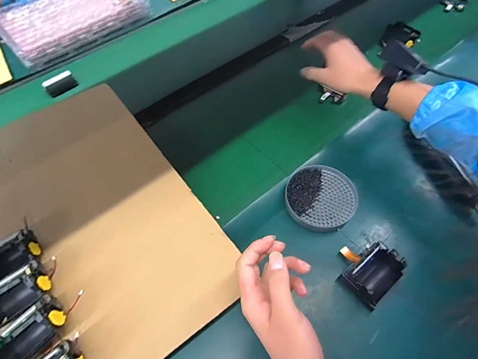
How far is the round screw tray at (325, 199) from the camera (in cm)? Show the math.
Opposite edges: (284, 198), (358, 198)
Actual size ≈ 12.5 cm
Size in pixels = 358 − 284 = 74 px
Focal length ≈ 300 px
Depth = focal length × actual size / size in pixels = 300 × 12.5 / 74 = 50.7 cm
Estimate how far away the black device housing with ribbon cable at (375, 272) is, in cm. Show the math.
Opposite edges: (395, 249), (354, 295)
Actual size ≈ 8.7 cm
Size in pixels = √((395 − 354)² + (295 − 249)²) = 62 px
Depth = focal length × actual size / size in pixels = 300 × 8.7 / 62 = 42.1 cm
